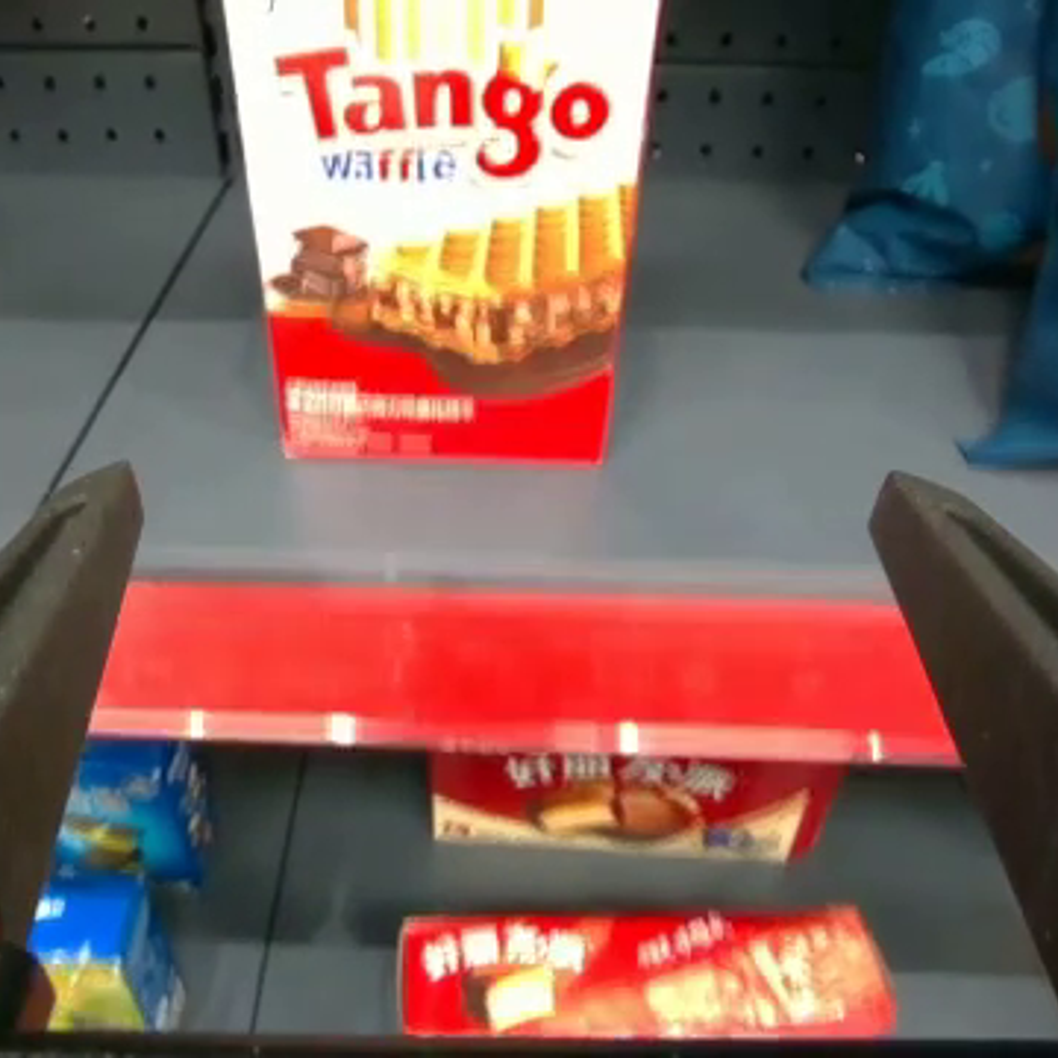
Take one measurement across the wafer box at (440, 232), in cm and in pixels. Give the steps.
Actual span: about 10.7 cm
Edges: (257, 232), (636, 232)
Apparent span = 636 - 257 = 379 px
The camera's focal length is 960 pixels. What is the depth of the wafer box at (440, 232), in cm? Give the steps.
Distance from the camera = focal length * actual span / apparent span = 960 * 10.7 / 379 = 27.1 cm
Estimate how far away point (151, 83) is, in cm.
47.2
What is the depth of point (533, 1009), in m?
0.485
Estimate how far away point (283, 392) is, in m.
0.298
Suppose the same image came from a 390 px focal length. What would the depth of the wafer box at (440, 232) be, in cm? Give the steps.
Distance from the camera = focal length * actual span / apparent span = 390 * 10.7 / 379 = 11.0 cm
